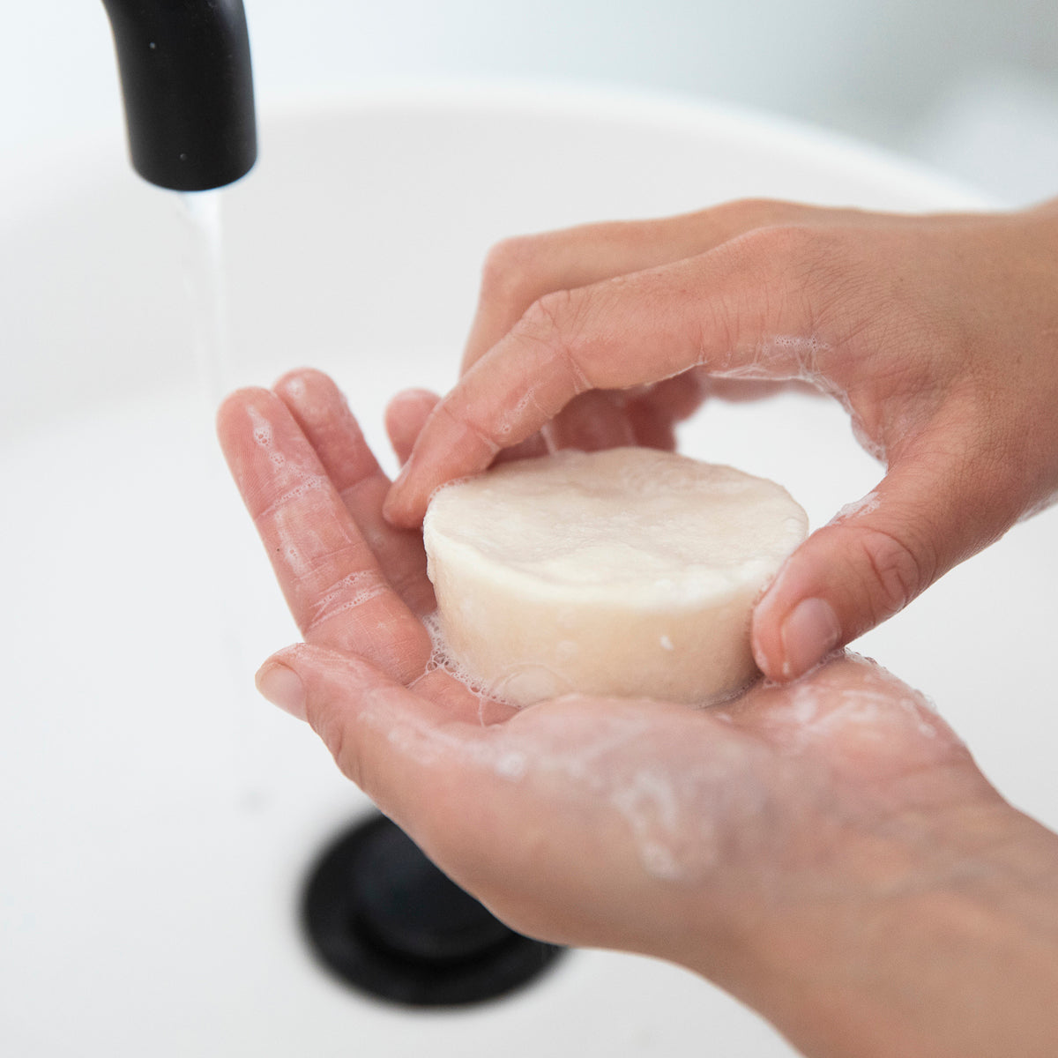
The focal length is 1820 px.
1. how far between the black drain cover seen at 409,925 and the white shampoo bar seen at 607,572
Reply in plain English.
The black drain cover seen at 409,925 and the white shampoo bar seen at 607,572 sit about 10.8 centimetres from each other.
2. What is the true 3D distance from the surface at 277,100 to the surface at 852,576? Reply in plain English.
A straight line from the surface at 277,100 to the surface at 852,576 would be 22.7 centimetres long.
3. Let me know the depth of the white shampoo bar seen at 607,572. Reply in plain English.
The distance between the lens and the white shampoo bar seen at 607,572 is 33.9 centimetres.
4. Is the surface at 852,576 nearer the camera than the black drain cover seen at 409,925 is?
Yes
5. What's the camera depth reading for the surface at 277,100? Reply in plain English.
Seen from the camera, the surface at 277,100 lies at a depth of 47.6 centimetres.
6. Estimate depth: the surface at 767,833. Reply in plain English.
The surface at 767,833 appears at a camera distance of 30.7 centimetres.
